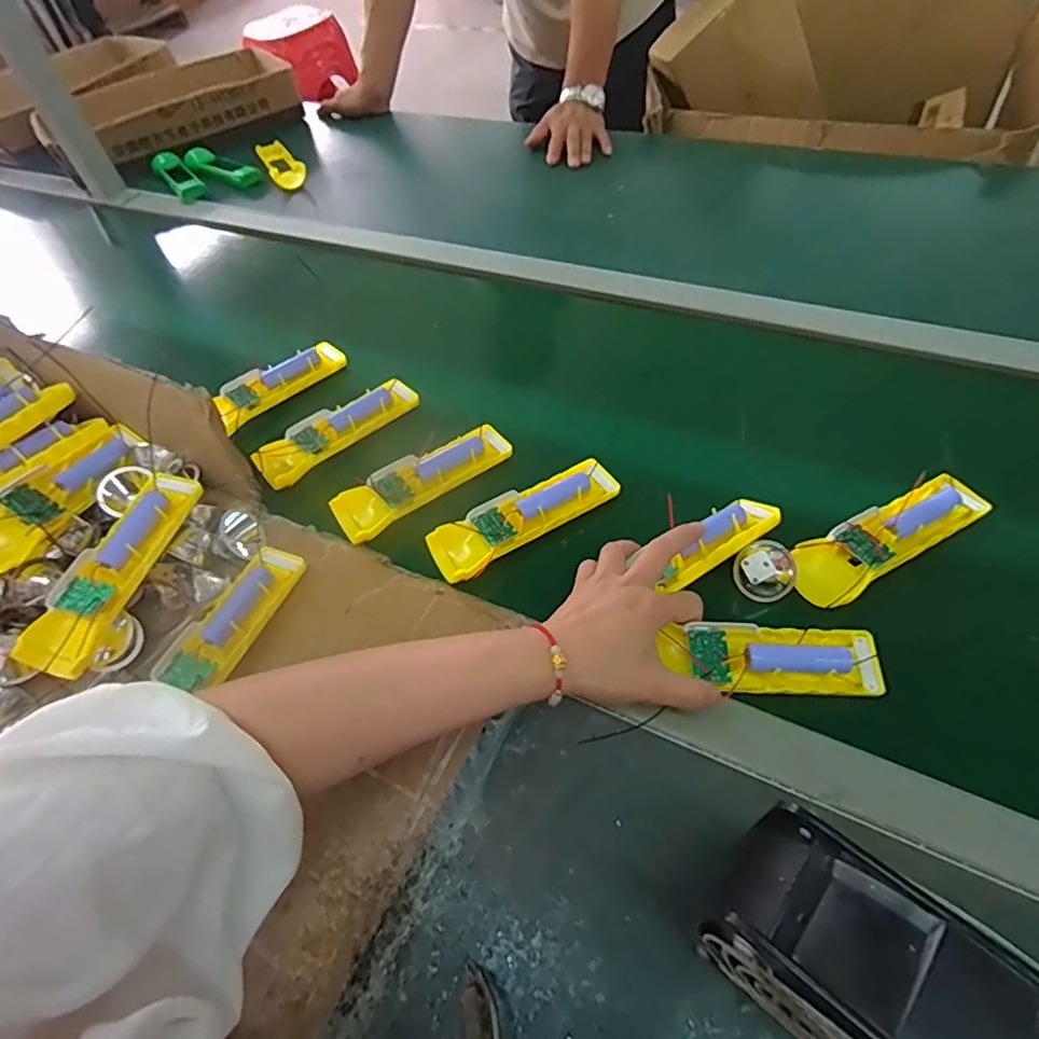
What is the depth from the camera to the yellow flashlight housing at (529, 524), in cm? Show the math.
Edges: (435, 564), (610, 473)
Actual size parallel to the image plane ~ 16.4 cm
Apparent size = sqrt((610 - 435)**2 + (564 - 473)**2) = 197 px
Focal length ~ 620 px
Distance from the camera = focal length * actual size / apparent size = 620 * 16.4 / 197 = 51.6 cm
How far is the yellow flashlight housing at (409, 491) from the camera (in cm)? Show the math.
Edges: (338, 526), (498, 432)
Actual size parallel to the image plane ~ 16.4 cm
Apparent size = sqrt((498 - 338)**2 + (526 - 432)**2) = 186 px
Distance from the camera = focal length * actual size / apparent size = 620 * 16.4 / 186 = 54.7 cm
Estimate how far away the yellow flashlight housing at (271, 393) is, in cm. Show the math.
Edges: (220, 417), (335, 347)
Actual size parallel to the image plane ~ 14.2 cm
Apparent size = sqrt((335 - 220)**2 + (417 - 347)**2) = 135 px
Distance from the camera = focal length * actual size / apparent size = 620 * 14.2 / 135 = 65.2 cm
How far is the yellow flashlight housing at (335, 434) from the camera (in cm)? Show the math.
Edges: (261, 475), (406, 384)
Actual size parallel to the image plane ~ 16.4 cm
Apparent size = sqrt((406 - 261)**2 + (475 - 384)**2) = 171 px
Distance from the camera = focal length * actual size / apparent size = 620 * 16.4 / 171 = 59.5 cm
